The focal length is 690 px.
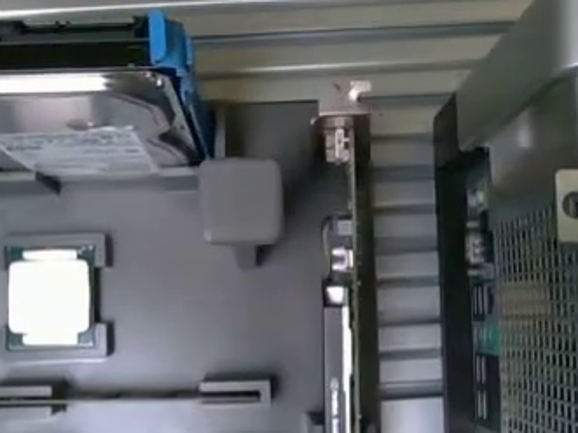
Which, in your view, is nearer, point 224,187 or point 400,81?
point 224,187

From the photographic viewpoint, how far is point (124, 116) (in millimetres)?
261

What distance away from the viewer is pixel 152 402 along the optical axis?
35.6 centimetres

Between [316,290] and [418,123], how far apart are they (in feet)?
0.36

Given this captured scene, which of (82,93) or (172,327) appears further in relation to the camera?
(172,327)

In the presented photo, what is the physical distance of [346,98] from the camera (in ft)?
0.83

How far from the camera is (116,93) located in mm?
240

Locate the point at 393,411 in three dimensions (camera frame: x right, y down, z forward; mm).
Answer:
(57, 107, 370)

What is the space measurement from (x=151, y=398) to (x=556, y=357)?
20.0 cm

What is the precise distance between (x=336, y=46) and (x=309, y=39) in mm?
15

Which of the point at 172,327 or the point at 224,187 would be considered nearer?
the point at 224,187

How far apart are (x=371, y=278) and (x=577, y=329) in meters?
0.15

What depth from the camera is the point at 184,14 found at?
40.1 cm

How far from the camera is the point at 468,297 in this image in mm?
361

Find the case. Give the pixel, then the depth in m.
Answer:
(563, 203), 0.229 m

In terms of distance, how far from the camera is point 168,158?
0.33 m

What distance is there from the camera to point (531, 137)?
0.888 ft

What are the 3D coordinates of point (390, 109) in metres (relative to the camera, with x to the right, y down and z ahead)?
(0.057, -0.060, 0.396)
